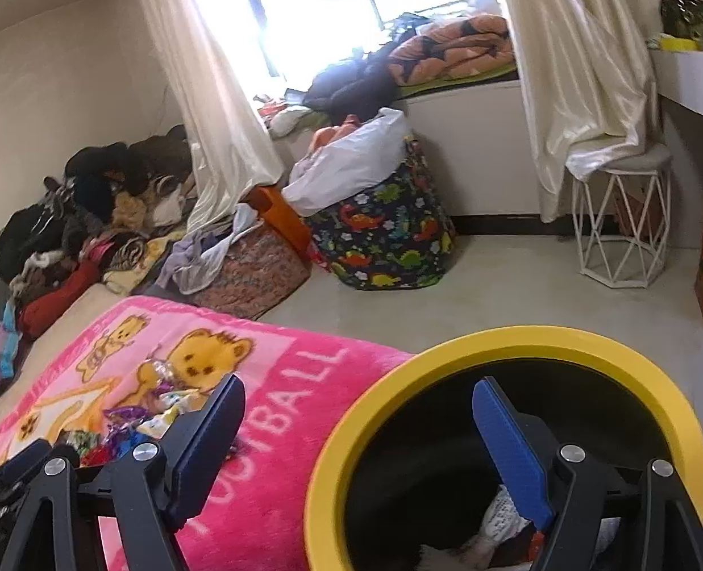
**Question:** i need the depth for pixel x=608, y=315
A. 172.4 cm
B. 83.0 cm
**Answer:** B. 83.0 cm

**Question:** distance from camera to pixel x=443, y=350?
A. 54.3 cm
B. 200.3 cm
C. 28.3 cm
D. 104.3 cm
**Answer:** C. 28.3 cm

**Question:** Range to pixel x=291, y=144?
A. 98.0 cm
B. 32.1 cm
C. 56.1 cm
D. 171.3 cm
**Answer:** D. 171.3 cm

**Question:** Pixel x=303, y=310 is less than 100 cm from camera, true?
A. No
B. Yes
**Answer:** A. No

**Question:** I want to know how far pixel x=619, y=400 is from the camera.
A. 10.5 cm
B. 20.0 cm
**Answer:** B. 20.0 cm

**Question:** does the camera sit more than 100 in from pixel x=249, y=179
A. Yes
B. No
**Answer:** B. No

